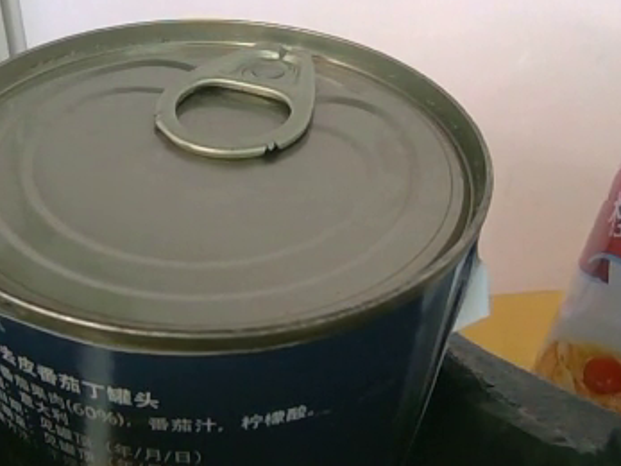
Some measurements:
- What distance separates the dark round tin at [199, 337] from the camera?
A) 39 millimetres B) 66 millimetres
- B
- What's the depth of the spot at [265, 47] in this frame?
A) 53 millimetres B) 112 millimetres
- B
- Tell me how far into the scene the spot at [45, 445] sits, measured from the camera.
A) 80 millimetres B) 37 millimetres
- A
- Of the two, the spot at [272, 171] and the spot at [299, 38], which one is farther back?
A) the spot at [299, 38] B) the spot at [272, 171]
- A
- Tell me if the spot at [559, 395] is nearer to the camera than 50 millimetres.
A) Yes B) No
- B
